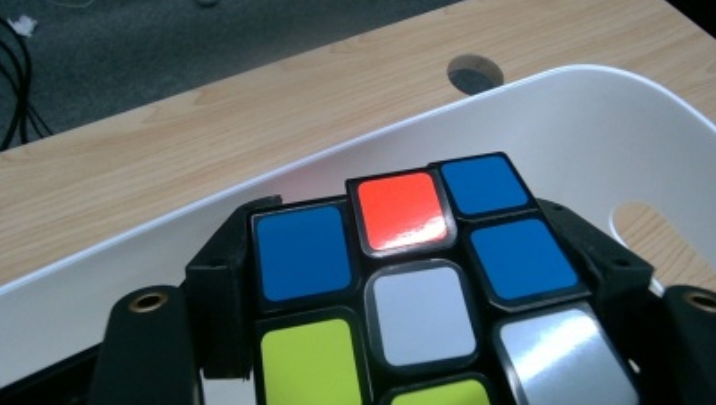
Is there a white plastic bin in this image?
Yes.
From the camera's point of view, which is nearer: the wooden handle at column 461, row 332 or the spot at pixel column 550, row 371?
This image doesn't seem to have a wooden handle in it.
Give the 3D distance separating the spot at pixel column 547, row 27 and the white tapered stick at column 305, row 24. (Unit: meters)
There isn't a white tapered stick in this view.
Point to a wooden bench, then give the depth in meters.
column 159, row 166, 0.277 m
